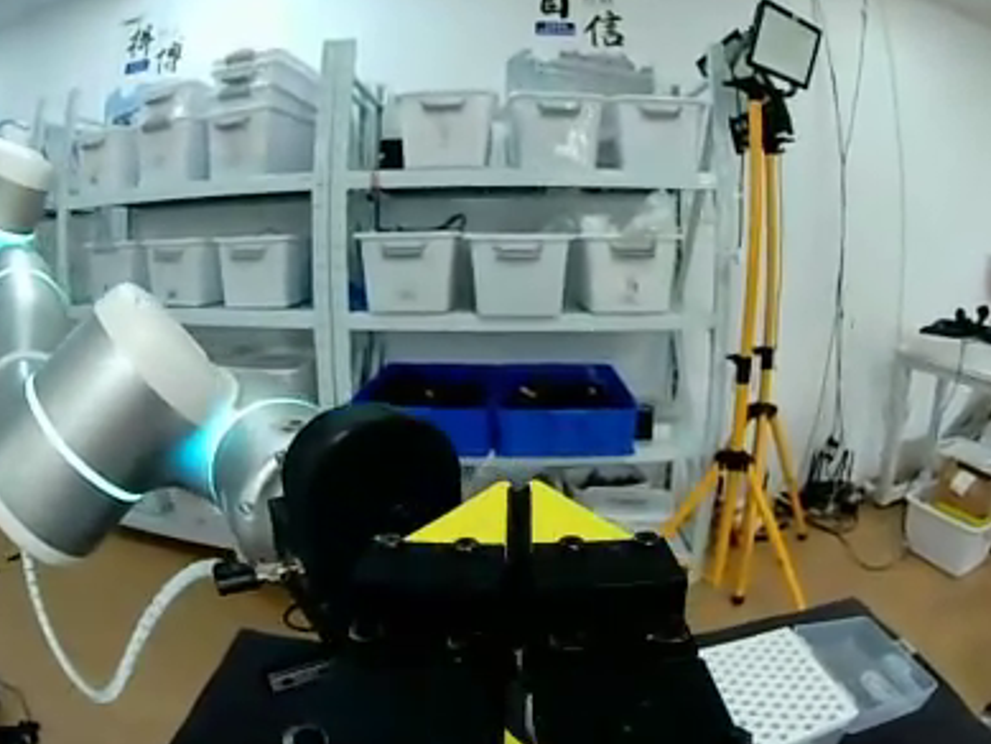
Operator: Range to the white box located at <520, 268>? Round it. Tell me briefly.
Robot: In camera coordinates, the white box located at <520, 268> has a depth of 147 cm.
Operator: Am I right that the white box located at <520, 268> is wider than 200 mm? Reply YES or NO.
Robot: YES.
